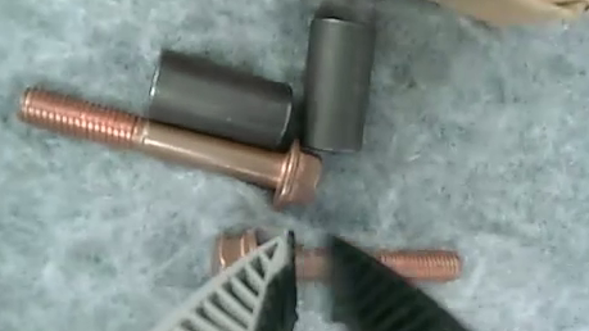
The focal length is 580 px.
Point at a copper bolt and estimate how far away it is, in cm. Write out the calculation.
Position in the image: (291, 172)
Edges: (22, 119), (317, 180)
Size in the image = sqrt((317 - 22)^2 + (180 - 119)^2) = 301 px
Real size ≈ 7.3 cm
Distance from the camera = focal length * real size / size in the image = 580 * 7.3 / 301 = 14.1 cm
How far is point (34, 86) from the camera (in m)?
0.143
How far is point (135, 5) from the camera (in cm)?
14.5
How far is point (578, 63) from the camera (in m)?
0.164
